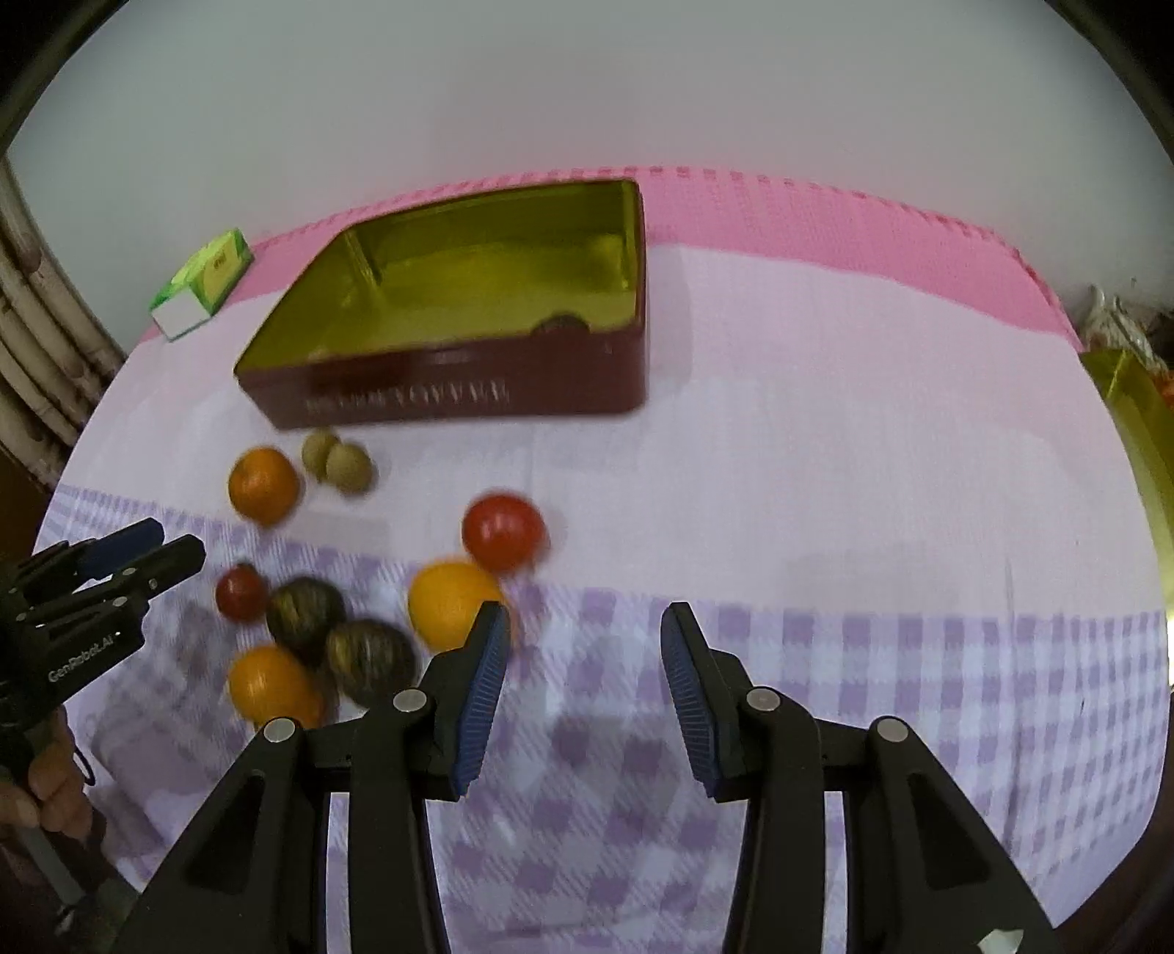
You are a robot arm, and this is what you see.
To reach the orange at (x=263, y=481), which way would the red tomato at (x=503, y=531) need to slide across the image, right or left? left
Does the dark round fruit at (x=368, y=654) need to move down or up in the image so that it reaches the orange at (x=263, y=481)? up
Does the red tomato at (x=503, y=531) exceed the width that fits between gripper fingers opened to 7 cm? nope
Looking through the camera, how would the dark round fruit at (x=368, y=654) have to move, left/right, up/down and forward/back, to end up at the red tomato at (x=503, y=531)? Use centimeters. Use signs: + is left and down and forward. -4.9, -4.4, 1.3
